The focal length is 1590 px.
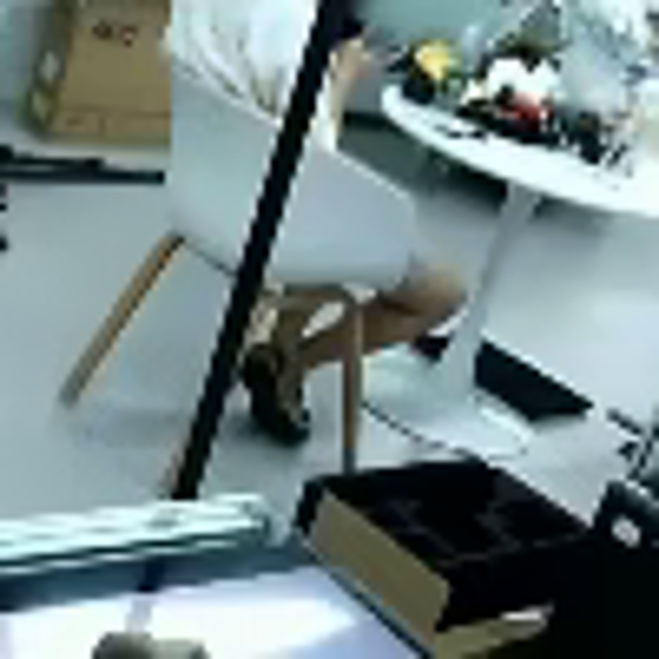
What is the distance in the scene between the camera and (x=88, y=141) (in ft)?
16.399

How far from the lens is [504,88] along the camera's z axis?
3.403 metres

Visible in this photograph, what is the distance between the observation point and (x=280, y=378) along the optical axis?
3526 millimetres

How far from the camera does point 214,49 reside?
2970mm

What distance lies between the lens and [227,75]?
9.702ft
